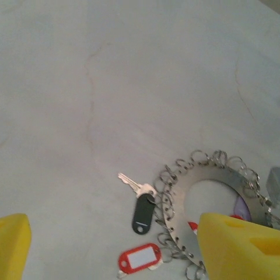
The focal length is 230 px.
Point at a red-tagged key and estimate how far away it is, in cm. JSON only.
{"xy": [138, 257], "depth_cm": 25.0}
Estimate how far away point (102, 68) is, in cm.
36.6
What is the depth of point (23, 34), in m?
0.374
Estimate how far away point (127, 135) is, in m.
0.318
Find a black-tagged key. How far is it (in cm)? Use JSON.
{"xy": [142, 212], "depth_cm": 27.2}
